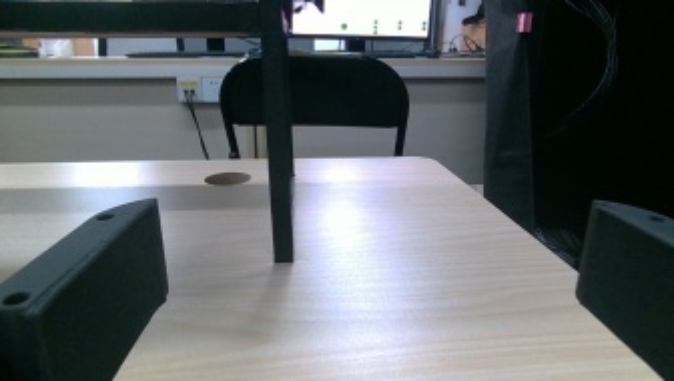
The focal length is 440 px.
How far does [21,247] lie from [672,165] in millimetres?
1371

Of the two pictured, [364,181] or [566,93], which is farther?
[566,93]

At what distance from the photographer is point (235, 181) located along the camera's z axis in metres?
0.49

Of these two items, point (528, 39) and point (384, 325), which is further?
point (528, 39)

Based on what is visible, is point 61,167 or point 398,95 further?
point 398,95

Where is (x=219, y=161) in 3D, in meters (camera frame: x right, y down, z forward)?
(-0.155, -0.038, 0.573)

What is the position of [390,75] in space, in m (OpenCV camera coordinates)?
(0.114, -0.250, 0.945)

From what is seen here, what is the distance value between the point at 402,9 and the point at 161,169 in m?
1.49

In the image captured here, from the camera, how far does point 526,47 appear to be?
1247 millimetres

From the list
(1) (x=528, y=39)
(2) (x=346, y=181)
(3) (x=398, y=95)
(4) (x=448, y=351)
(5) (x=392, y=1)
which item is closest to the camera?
(4) (x=448, y=351)

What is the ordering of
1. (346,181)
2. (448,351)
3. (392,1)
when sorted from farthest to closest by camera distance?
(392,1) → (346,181) → (448,351)

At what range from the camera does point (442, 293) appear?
10.65 inches

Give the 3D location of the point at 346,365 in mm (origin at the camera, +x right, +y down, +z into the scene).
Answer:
(4, 83, 207)

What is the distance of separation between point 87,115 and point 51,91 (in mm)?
123

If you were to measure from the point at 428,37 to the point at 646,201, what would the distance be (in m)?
1.00

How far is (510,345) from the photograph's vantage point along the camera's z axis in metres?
0.22

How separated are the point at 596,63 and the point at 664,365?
136.5 cm

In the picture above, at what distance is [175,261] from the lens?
30.7cm

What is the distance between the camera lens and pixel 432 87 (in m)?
1.43

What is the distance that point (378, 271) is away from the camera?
294mm

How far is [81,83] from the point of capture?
1314 millimetres

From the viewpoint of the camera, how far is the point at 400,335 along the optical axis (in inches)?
9.02
